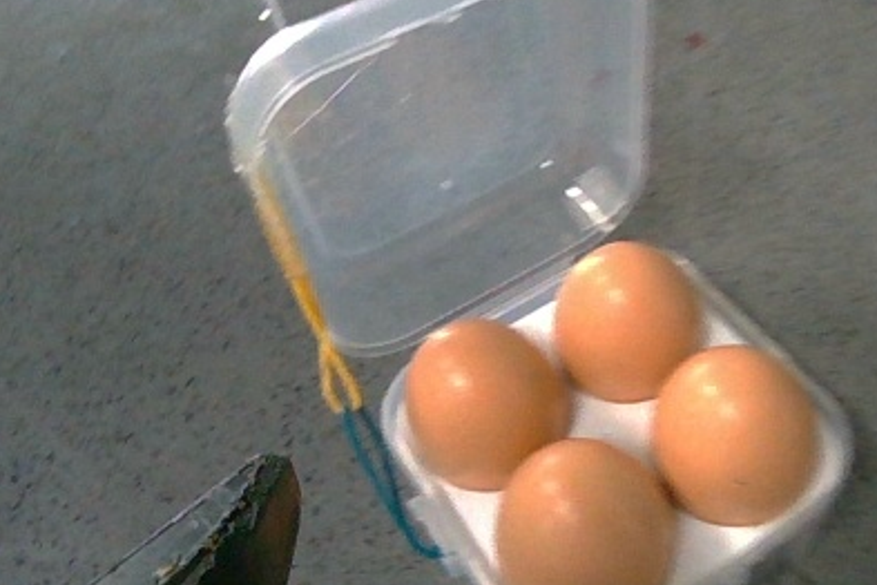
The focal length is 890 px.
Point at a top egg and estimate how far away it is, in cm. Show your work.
Pixel: (625, 313)
Opposite edges: (571, 378), (674, 264)
Size in the image = √((674 − 571)² + (378 − 264)²) = 154 px
Actual size ≈ 4.2 cm
Depth = focal length × actual size / size in the image = 890 × 4.2 / 154 = 24.3 cm
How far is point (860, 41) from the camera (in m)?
0.400
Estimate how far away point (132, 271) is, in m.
0.341
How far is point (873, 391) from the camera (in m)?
0.272
